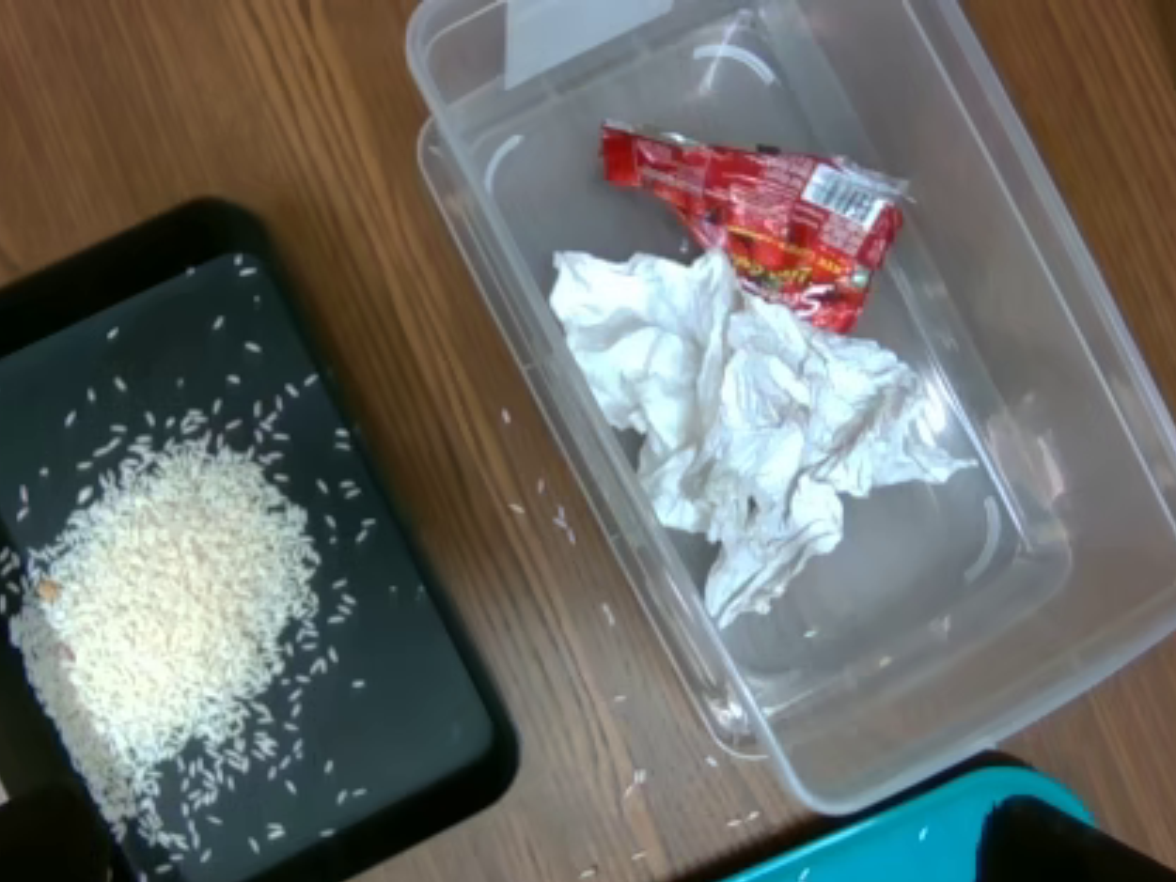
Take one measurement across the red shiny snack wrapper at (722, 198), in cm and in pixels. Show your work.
True size ≈ 12.9 cm
Endpoints: (600, 150), (881, 262)
Apparent size = √((881 − 600)² + (262 − 150)²) = 302 px
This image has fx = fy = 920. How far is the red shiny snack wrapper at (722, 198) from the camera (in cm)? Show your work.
Depth = focal length × true size ÷ apparent size = 920 × 12.9 ÷ 302 = 39.3 cm
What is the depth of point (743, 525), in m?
0.392
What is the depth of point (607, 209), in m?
0.415
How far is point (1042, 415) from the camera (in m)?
0.391
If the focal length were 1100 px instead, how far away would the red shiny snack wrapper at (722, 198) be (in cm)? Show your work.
Depth = focal length × true size ÷ apparent size = 1100 × 12.9 ÷ 302 = 47.0 cm
